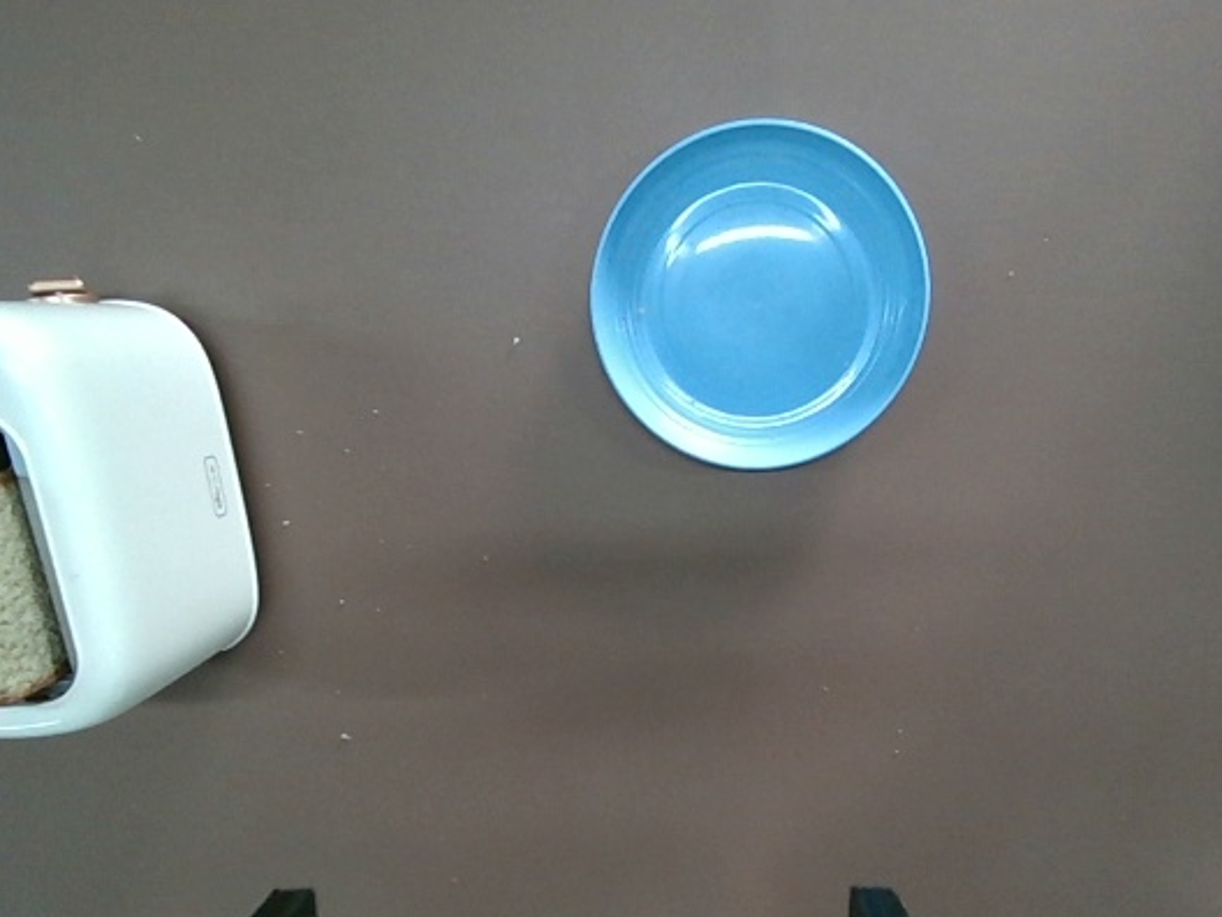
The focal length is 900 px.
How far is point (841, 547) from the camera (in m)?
0.587
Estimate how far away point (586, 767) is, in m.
0.638
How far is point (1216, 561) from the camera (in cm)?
57.8
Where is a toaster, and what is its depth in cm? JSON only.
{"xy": [77, 392], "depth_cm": 44.5}
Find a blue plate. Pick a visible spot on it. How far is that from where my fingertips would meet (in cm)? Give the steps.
Where the fingertips would meet: pixel (588, 904), depth ≈ 16.4 cm
Blue plate: pixel (762, 267), depth ≈ 53.9 cm
Forward = object depth − fingertip depth = 53.9 − 16.4 = 37.5 cm
Right of the fingertips ≈ 8.1 cm
Down from the fingertips ≈ -24.2 cm
Straight-line distance = √(forward² + right² + down²) = √(37.5² + 8.1² + (-24.2)²) = 45.4 cm
